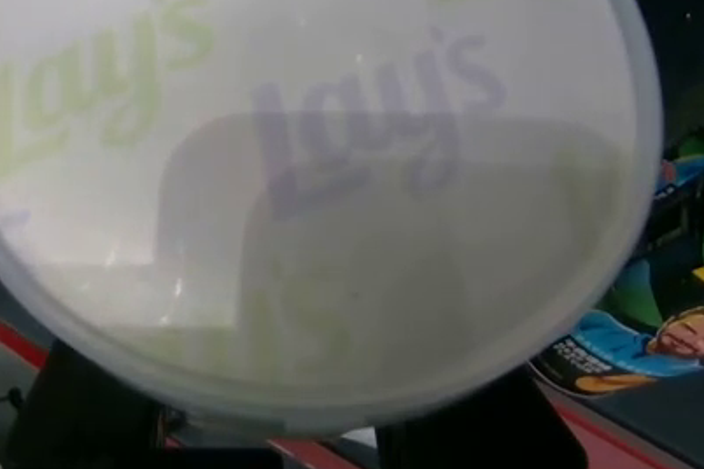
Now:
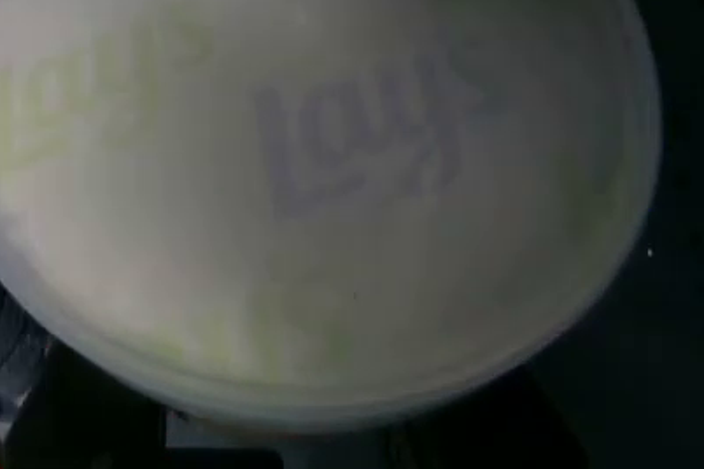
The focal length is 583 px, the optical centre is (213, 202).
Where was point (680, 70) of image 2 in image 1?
out of view
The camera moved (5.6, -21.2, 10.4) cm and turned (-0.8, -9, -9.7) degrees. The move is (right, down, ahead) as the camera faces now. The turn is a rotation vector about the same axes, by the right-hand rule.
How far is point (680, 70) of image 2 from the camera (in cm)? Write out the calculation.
Same point in image 1: out of view, so can't triangulate
Depth by eye ≈ 24.1 cm
